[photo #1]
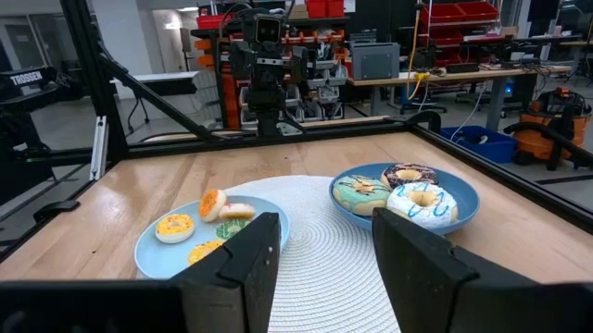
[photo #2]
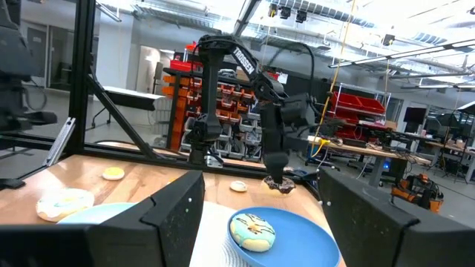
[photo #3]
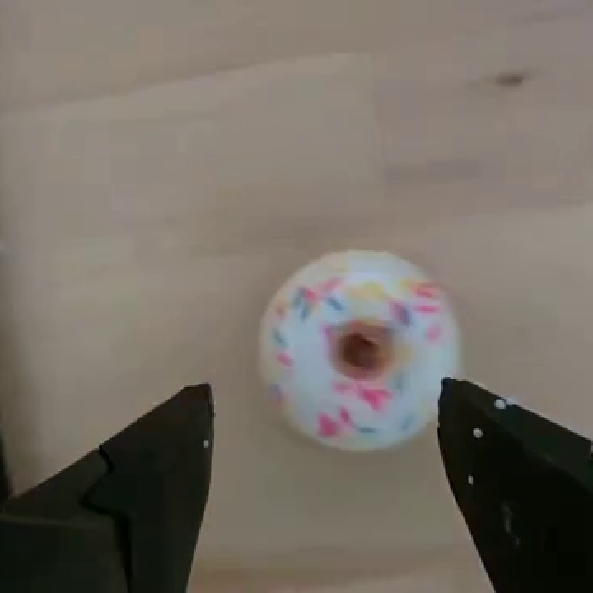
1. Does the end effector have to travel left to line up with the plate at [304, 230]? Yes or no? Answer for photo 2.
No
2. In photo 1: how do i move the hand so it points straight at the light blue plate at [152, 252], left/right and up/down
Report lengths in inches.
7.3 inches to the left and 6.5 inches down
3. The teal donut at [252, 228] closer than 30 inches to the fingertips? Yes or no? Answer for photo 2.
Yes
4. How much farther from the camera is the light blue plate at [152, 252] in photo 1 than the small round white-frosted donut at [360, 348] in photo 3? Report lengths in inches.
8.6 inches
